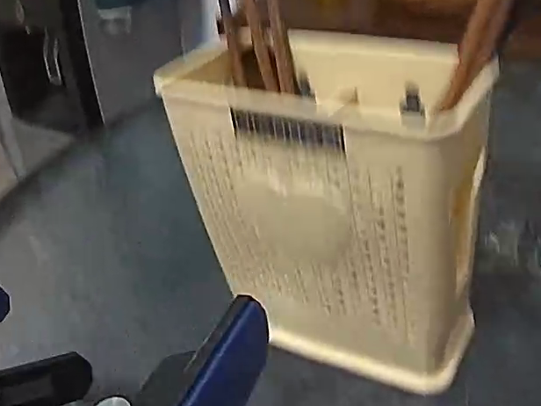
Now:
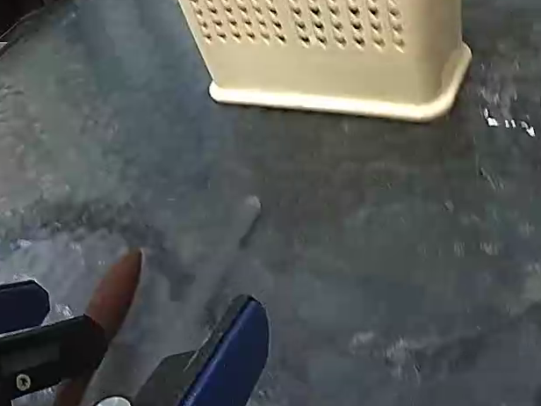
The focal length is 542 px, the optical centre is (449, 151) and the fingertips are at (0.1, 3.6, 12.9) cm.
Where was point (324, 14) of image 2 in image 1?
[346, 297]
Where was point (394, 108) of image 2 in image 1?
[399, 375]
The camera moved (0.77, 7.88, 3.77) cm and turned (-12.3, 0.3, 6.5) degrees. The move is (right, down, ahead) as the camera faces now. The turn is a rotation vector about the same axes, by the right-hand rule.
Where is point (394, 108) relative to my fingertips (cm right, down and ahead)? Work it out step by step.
Same point in image 1: (399, 375)
Lens distortion: too large to triangulate
Estimated depth ≈ 24.5 cm
Right of the camera = (x - centre x) × depth / focal length = (394 - 449) × 24.5 / 542 = -2.5 cm
Down from the camera = (y - centre y) × depth / focal length = (108 - 151) × 24.5 / 542 = -1.9 cm
Offset = (right, down, depth) - fingertips = (-2.5, -1.9, 24.5) - (0.1, 3.6, 12.9) = (-2.6, -5.5, 11.6) cm
Between the fingers? no
